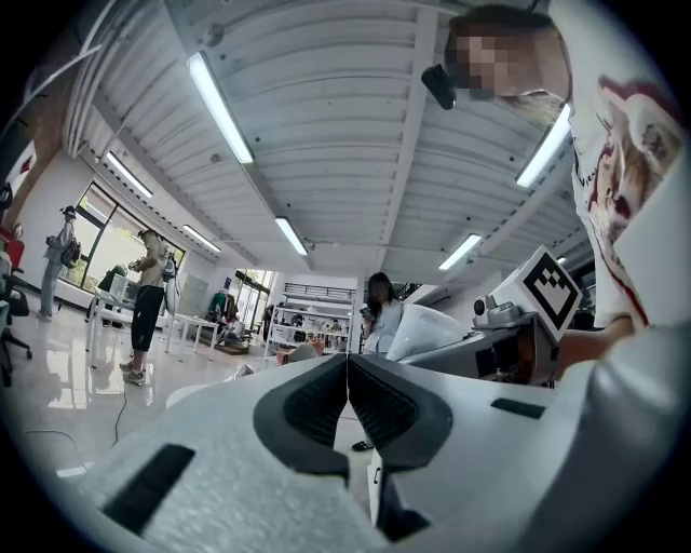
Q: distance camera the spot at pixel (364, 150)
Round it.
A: It's about 159 cm away.
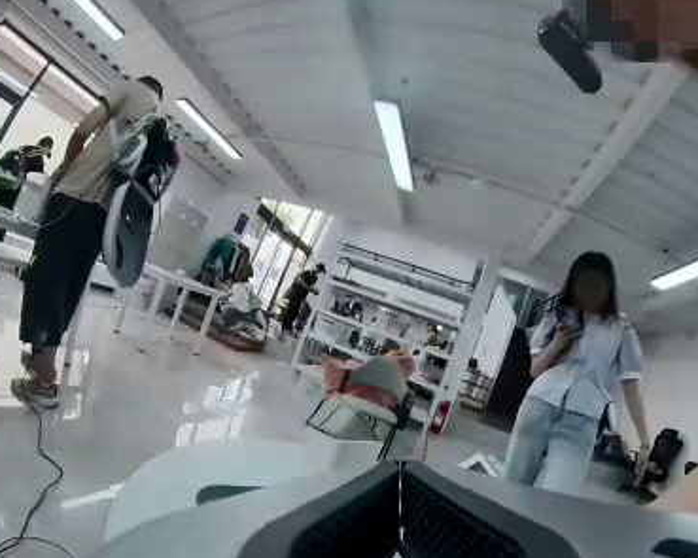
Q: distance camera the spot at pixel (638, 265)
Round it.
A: It's about 248 cm away.
